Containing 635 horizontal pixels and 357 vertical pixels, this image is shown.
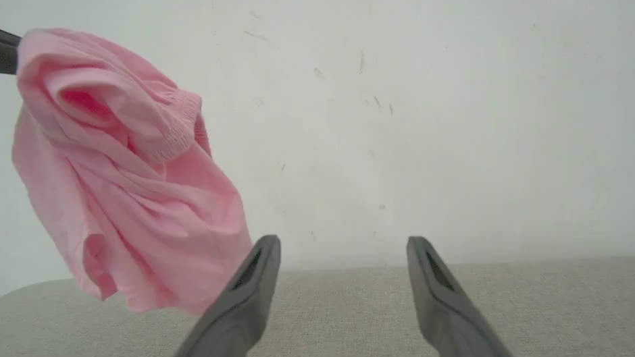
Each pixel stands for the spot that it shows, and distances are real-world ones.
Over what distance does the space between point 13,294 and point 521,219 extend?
0.82 metres

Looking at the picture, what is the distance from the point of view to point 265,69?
502 mm

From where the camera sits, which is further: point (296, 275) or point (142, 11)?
point (142, 11)

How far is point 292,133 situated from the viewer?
1.729 feet

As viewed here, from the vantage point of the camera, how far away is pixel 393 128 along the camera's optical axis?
19.31 inches

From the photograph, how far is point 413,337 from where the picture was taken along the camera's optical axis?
0.29m

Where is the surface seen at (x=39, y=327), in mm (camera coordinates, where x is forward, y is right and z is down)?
(418, -348, 187)

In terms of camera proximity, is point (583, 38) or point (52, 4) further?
point (52, 4)

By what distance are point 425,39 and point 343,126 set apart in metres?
0.16

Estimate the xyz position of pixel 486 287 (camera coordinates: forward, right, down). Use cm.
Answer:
(35.0, 18.9, 12.2)

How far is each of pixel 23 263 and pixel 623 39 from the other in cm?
118.1

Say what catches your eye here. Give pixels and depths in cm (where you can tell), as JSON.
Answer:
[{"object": "pale wall", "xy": [454, 96], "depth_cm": 45.6}, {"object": "gathered waistband", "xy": [174, 129]}, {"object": "pink shorts", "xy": [122, 183]}]

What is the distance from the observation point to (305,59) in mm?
485

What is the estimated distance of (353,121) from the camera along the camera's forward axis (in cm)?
50.0

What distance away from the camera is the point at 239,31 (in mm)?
493

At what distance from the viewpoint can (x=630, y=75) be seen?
395mm

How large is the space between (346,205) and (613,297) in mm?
364
